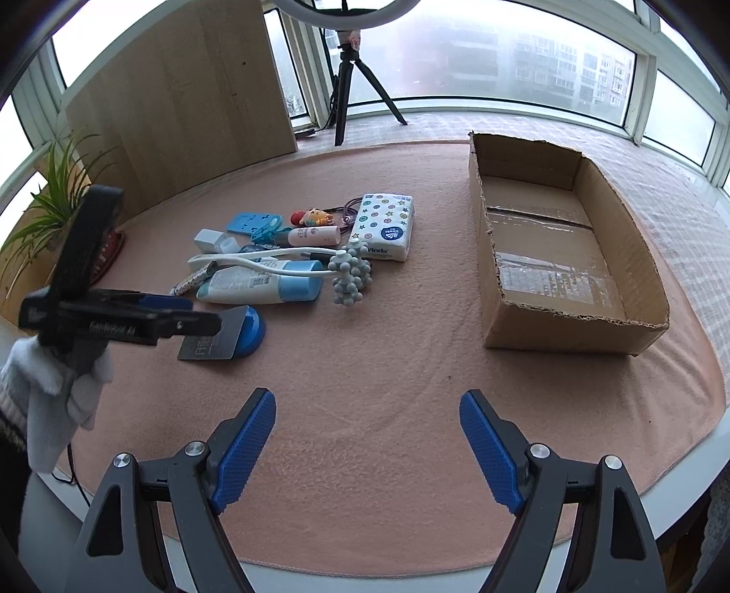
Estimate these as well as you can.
Point x=495, y=371 sits 0.190 m from the camera.
Measured point to point, point x=286, y=253 and point x=215, y=374 are 0.133 m apart.
Ranking point x=372, y=398 and point x=570, y=253 by depth, the farther comes out as point x=570, y=253.
The scene depth at point x=201, y=273 is 0.260 m.
